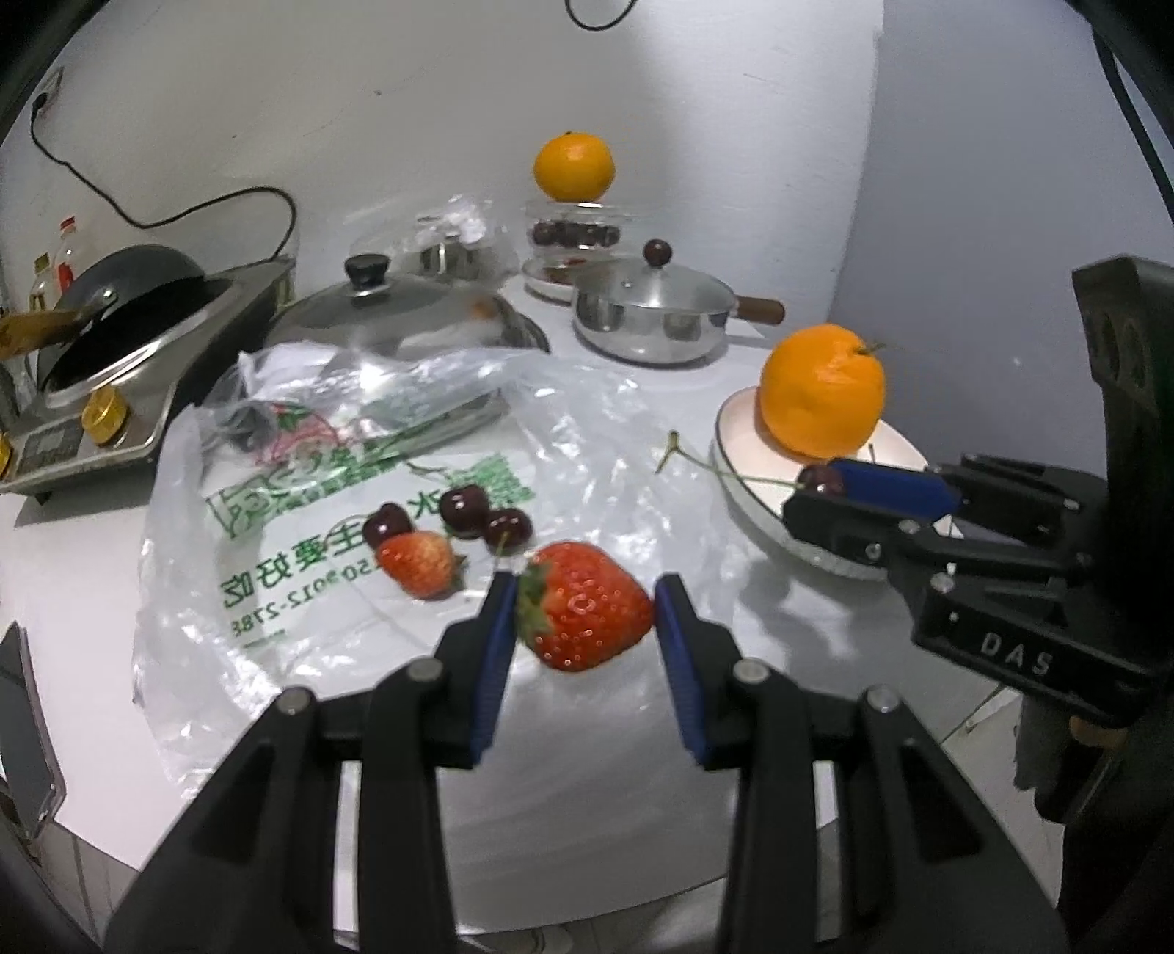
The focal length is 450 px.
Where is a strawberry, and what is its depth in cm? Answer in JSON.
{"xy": [580, 607], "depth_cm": 10.1}
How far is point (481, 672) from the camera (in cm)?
7.9
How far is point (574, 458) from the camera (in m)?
0.254
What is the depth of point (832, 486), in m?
0.149
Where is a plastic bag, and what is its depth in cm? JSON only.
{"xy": [307, 435], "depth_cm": 24.1}
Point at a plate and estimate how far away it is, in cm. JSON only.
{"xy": [743, 452], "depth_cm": 29.7}
